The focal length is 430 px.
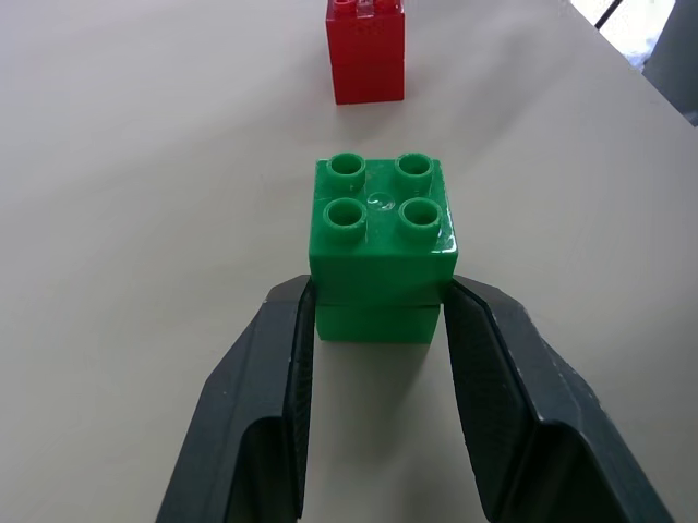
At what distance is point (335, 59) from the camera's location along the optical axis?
0.601 feet

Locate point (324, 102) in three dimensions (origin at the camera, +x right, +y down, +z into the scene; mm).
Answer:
(-12, -77, 207)

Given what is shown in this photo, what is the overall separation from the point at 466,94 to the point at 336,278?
0.144 meters

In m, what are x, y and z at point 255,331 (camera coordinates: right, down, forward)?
(-0.015, 0.011, 0.069)

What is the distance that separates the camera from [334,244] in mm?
87

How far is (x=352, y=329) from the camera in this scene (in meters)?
0.106

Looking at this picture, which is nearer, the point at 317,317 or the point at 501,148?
the point at 317,317

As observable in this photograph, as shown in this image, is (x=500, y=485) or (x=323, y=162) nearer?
(x=500, y=485)

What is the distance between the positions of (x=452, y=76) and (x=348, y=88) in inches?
2.08

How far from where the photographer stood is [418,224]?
92 millimetres

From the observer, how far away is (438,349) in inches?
4.51

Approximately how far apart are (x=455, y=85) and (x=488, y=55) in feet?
0.105

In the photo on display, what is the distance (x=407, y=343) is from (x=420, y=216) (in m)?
0.041

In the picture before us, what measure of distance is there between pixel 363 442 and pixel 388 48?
15.5 cm

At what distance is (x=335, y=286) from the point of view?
9.4 centimetres

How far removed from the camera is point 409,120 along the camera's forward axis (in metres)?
0.190

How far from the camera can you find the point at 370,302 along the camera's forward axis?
0.321 feet

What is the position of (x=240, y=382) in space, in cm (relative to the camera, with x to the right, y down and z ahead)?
(-1.6, 1.7, 6.1)

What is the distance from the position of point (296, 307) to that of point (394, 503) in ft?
0.155

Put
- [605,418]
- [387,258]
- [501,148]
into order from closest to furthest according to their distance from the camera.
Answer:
[605,418], [387,258], [501,148]

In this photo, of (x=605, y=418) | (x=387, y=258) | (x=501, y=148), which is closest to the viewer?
(x=605, y=418)

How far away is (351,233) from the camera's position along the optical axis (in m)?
0.085
